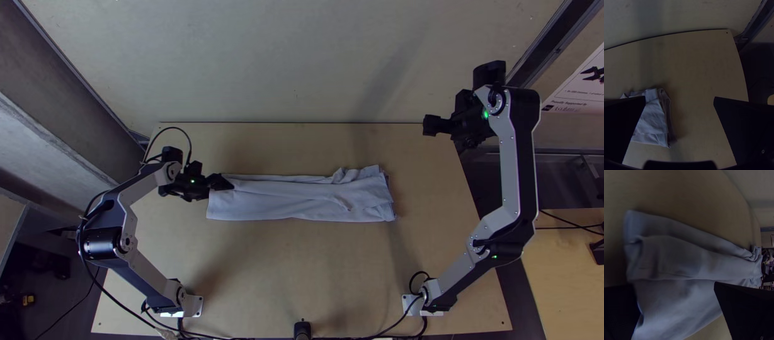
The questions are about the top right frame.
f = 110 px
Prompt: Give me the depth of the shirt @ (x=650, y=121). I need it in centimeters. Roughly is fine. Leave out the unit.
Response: 35

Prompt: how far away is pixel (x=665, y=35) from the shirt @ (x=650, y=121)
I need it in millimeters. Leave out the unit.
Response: 355

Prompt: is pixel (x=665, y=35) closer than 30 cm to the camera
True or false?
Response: false

